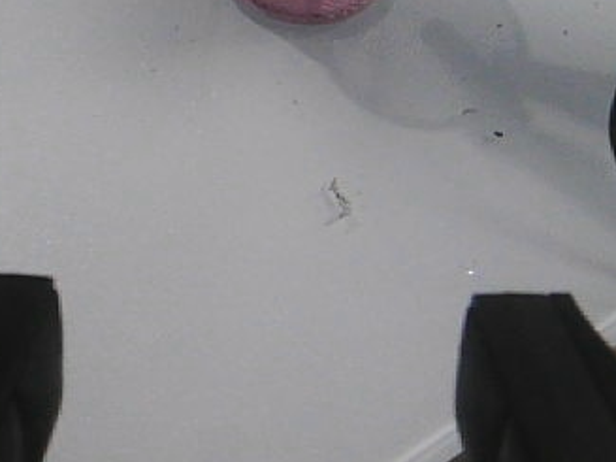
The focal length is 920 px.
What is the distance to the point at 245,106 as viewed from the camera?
38.3cm

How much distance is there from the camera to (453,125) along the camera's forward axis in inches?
15.31

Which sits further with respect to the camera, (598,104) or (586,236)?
(598,104)

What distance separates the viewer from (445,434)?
0.34 meters

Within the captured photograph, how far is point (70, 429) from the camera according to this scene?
0.32 metres

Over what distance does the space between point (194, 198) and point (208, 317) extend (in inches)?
1.93

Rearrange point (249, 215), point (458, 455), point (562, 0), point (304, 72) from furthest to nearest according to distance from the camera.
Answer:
1. point (562, 0)
2. point (304, 72)
3. point (249, 215)
4. point (458, 455)

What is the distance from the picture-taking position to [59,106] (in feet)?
1.23

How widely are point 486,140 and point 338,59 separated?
0.07 metres

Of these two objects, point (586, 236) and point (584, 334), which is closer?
point (584, 334)

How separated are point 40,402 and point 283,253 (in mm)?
253

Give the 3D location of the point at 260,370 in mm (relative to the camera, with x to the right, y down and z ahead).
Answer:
(-17, 50, 339)

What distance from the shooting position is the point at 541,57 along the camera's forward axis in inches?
16.06

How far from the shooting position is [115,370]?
13.15 inches

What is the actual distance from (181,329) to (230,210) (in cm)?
5.1

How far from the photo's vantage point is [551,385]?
0.10 meters

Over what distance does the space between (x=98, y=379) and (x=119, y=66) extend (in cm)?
13.3

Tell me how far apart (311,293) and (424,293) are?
43 mm

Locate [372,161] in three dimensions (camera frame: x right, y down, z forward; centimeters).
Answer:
(2.6, -2.9, 37.9)

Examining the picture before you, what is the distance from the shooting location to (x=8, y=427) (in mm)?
92

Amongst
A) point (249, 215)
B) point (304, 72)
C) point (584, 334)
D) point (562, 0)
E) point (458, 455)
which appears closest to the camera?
point (584, 334)

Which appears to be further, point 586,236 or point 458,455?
point 586,236

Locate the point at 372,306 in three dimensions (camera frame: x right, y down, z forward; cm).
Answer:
(2.4, 2.8, 35.3)
